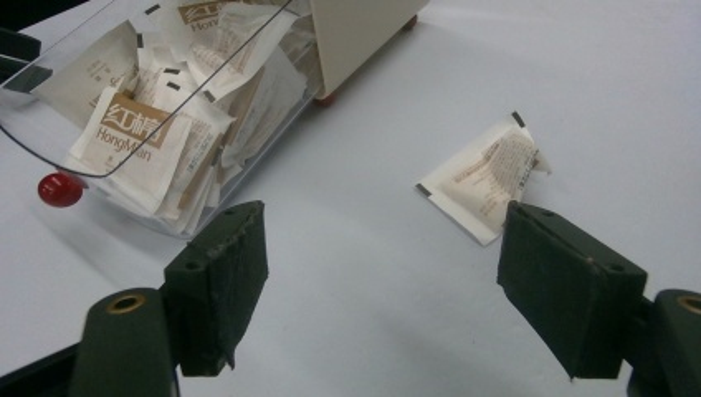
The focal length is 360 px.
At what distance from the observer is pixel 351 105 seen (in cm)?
24.4

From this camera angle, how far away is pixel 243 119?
178 millimetres

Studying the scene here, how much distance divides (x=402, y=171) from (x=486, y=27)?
0.589 ft

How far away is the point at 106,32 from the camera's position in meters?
0.21

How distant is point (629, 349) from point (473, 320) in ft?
0.27

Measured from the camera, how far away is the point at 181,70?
0.19 meters

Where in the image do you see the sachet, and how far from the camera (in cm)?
(483, 177), 18.5 cm

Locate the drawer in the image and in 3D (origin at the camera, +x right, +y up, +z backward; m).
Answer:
[166,106], at (-0.094, 0.047, -0.182)

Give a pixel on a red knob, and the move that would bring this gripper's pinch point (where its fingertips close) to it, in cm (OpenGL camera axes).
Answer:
(58, 189), offset (-14.7, 1.1, -5.7)

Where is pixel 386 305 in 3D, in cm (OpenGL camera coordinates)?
(1.5, -4.5, -15.3)

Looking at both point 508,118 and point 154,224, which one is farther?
point 508,118

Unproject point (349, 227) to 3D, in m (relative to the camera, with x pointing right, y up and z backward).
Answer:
(0.000, -0.015, -0.180)

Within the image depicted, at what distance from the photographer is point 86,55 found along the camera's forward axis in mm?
207

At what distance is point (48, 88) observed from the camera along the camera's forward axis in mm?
198

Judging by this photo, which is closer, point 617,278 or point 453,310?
point 617,278

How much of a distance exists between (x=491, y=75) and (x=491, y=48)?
0.120ft

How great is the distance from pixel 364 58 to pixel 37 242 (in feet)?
0.73

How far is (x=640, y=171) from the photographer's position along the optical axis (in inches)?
7.34

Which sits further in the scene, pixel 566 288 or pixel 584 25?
pixel 584 25

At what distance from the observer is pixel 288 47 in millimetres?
186
